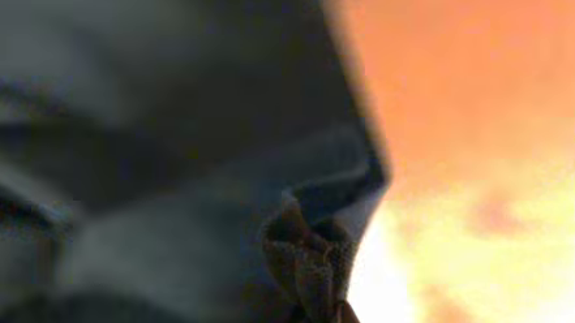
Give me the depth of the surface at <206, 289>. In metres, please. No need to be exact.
Looks like 0.25 metres.

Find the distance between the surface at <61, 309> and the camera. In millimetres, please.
Looks like 241 millimetres.

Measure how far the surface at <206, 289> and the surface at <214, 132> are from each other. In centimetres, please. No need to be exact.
That's roughly 9 centimetres.

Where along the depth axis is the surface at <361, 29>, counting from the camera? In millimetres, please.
Depth: 234 millimetres.

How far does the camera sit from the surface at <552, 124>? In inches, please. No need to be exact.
10 inches from the camera.

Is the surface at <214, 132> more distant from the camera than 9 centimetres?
yep

